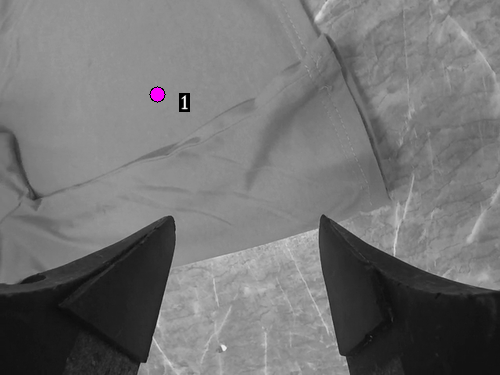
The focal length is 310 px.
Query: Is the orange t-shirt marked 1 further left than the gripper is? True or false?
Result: true
